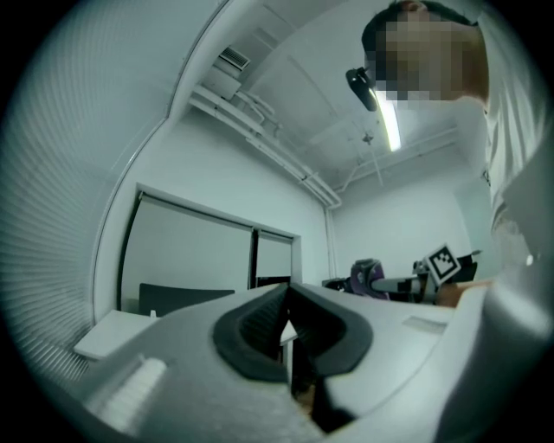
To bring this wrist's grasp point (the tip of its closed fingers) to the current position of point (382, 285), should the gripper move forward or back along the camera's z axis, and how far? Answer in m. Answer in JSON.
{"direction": "forward", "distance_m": 0.118}

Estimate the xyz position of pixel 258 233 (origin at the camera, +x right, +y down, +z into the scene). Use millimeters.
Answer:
(-331, 177, 1826)

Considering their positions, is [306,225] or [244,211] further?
[306,225]

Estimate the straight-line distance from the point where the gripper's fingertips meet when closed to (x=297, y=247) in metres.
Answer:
2.13

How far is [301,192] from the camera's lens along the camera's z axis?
8.652 feet

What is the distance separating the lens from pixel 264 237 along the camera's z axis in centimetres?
190.4

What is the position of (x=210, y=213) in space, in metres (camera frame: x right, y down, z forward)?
(-0.784, -0.082, 1.338)

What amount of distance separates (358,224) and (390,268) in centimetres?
119.7

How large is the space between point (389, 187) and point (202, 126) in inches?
147.48

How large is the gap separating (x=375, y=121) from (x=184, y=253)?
11.502 ft

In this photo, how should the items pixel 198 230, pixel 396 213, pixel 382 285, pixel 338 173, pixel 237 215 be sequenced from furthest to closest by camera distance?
pixel 338 173 → pixel 396 213 → pixel 237 215 → pixel 198 230 → pixel 382 285

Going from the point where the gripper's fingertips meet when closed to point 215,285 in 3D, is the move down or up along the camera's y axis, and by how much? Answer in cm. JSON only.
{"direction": "down", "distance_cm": 63.0}

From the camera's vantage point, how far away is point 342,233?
9.990 ft

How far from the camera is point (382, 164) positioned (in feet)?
8.28

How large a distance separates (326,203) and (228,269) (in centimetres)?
267.6

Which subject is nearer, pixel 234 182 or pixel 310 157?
pixel 234 182

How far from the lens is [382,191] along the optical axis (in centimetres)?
258.4

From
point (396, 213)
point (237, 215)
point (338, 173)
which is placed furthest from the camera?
point (338, 173)

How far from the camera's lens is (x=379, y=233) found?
2.43 m

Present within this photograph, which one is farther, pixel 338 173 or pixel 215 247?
pixel 338 173

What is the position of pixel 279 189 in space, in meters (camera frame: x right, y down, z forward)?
(-0.043, -0.511, 2.126)

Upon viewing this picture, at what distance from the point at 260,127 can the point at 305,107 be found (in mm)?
1038

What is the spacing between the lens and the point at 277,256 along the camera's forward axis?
6.521 ft

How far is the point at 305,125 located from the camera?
2.04 m

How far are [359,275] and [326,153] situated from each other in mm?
2927

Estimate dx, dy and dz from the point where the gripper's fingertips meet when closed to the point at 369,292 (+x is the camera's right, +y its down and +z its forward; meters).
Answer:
(0.192, 0.112, 0.134)

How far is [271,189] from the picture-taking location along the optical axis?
1.98 metres
